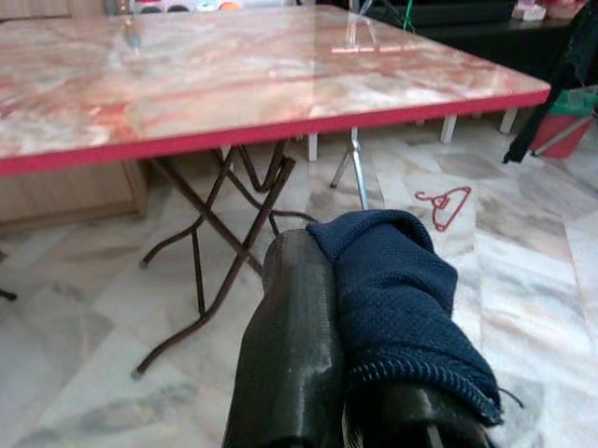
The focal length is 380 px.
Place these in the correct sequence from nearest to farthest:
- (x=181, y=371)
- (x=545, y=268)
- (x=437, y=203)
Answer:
(x=181, y=371), (x=545, y=268), (x=437, y=203)

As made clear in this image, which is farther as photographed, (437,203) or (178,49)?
(437,203)

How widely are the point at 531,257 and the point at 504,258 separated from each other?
9.4 cm

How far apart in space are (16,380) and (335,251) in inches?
45.74

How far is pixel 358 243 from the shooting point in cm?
8.7

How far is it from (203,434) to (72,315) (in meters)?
0.549

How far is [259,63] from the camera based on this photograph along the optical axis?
0.580 m

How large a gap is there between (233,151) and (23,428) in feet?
2.656

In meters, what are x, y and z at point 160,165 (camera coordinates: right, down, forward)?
(-0.246, -0.099, 0.649)

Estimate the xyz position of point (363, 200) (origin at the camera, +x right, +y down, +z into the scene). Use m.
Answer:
(0.202, -0.078, 1.280)

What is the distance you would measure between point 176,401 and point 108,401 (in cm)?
15.7

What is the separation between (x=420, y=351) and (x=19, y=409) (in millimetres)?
1127

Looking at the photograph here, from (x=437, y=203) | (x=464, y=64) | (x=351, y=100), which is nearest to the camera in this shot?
(x=351, y=100)

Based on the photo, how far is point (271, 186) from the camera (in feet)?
2.567

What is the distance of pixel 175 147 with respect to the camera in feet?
1.244

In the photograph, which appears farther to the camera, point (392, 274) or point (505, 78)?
point (505, 78)

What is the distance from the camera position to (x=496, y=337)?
102.5 centimetres

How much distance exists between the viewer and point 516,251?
129.9 centimetres

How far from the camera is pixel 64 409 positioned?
86.7cm

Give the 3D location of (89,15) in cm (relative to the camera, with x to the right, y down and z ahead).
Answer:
(-65.1, -63.4, 114.5)

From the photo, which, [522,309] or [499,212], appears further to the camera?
[499,212]

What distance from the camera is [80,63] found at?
58.2cm

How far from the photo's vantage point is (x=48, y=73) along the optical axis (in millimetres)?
539
